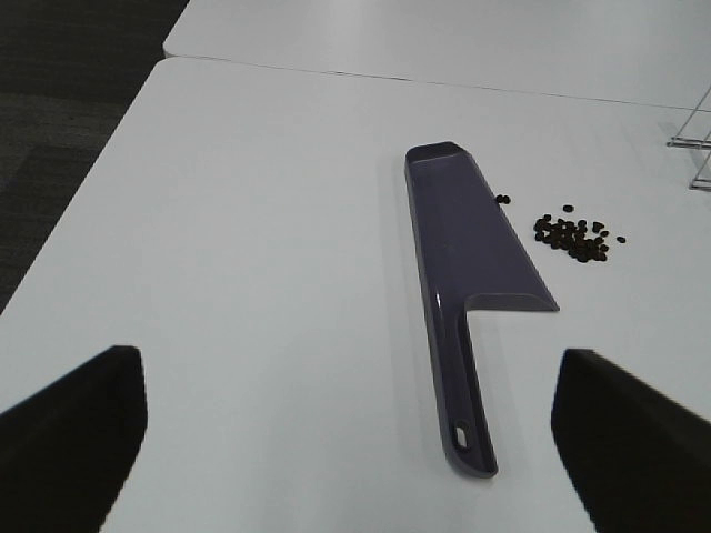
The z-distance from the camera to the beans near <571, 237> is 48.8 cm.
